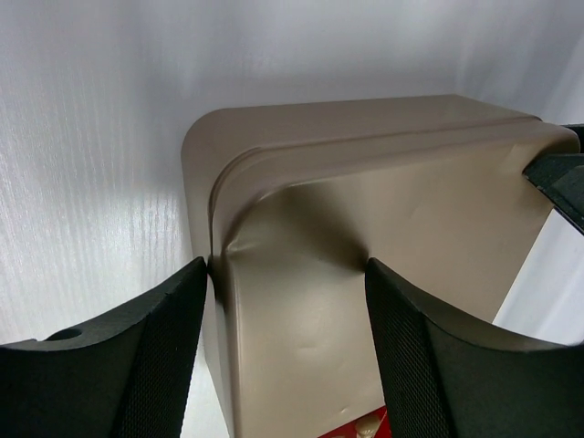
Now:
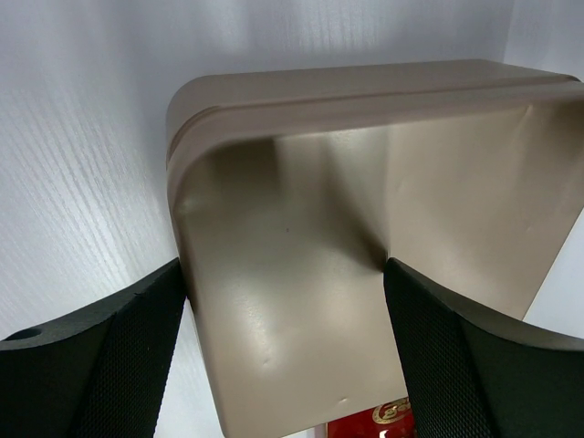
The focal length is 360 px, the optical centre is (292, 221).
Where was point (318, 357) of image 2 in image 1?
[327, 396]
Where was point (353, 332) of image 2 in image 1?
[358, 376]
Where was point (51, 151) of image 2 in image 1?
[129, 176]
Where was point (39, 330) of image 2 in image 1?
on the gripper
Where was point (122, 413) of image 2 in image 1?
on the gripper
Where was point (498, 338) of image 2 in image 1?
on the gripper
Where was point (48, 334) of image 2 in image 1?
on the gripper
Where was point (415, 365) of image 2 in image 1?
on the gripper
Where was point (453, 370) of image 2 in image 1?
on the gripper
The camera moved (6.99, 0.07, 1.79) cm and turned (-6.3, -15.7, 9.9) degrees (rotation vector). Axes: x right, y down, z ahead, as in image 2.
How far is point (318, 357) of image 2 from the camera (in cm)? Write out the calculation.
Match in image 1: (327, 396)
Lens distortion: small
With the camera's turn undone = (327, 396) rotated by (6.3, 15.7, -9.9) degrees = (456, 343)
Parallax in x = 456 - 318 = 138 px
Pixels from centre = 456 - 292 = 164 px
Depth = (focal length · move right - pixels from centre · move ahead) / parallax = (360 · 6.99 - 164 · 1.79) / 138 = (2516.4 - 293.56) / 138 = 2222.84 / 138 = 16.1 cm
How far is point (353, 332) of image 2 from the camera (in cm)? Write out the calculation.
Match in image 1: (358, 376)
Lens distortion: small
With the camera's turn undone = (358, 376) rotated by (6.3, 15.7, -9.9) degrees = (488, 321)
Parallax in x = 488 - 353 = 135 px
Pixels from centre = 488 - 292 = 196 px
Depth = (focal length · move right - pixels from centre · move ahead) / parallax = (360 · 6.99 - 196 · 1.79) / 135 = (2516.4 - 350.84) / 135 = 2165.56 / 135 = 16.0 cm
